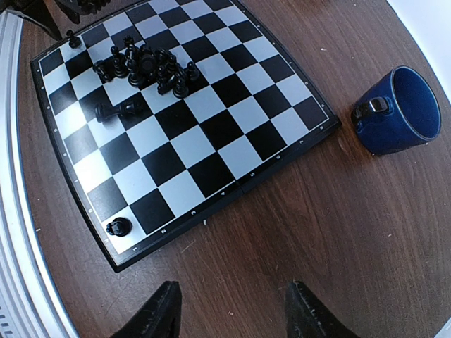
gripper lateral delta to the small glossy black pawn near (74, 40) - 18.6 cm to the left.
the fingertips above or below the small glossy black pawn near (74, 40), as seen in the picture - Below.
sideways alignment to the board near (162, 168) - 6.3 cm to the left.
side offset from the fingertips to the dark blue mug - 16.3 cm to the right.
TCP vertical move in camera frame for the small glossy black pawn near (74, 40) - Up.
